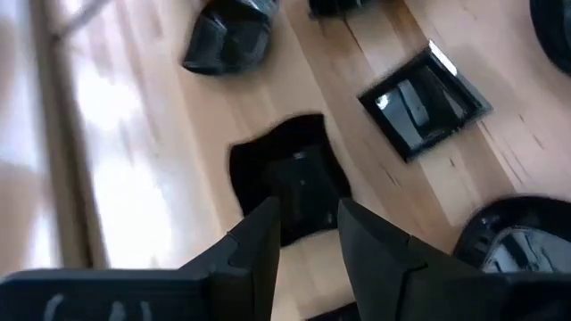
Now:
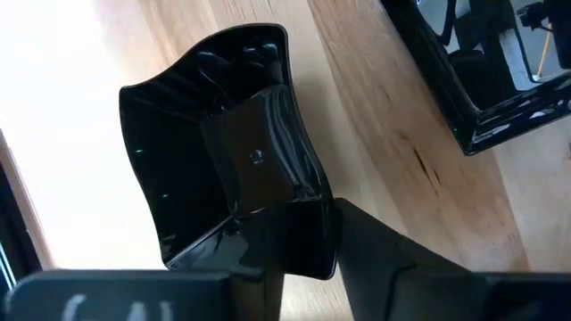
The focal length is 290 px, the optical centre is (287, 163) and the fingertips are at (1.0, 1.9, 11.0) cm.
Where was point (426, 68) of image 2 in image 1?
[386, 131]
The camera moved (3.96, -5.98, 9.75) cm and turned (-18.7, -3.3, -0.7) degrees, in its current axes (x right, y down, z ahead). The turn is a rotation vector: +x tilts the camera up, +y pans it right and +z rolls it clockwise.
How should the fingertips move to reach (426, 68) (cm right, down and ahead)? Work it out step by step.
In image 1: (386, 131)
Lens distortion: small
Corrected for the turn = (386, 131) rotated by (18.7, 3.3, 0.7) degrees = (417, 27)
Shift in y = 27 − 68 = -41 px
Pixels from centre = 27 − 163 = -136 px
Depth = (focal length × move down − pixels from centre × move ahead) / shift = (290 × (-5.98) − (-136) × 9.75) / (-41) = (-1734.2 − (-1326)) / (-41) = -408.2 / (-41) = 10.0 cm
Right of the camera = (x − centre x) × depth / focal length = (426 − 287) × 10.0 / 290 = 4.8 cm
Down from the camera = (y − centre y) × depth / focal length = (68 − 163) × 10.0 / 290 = -3.3 cm
From the fingertips = (right, down, depth) − fingertips = (4.8, -3.3, 10.0) − (1.0, 1.9, 11.0) = (3.8, -5.2, -1.0) cm
Between the fingers? no
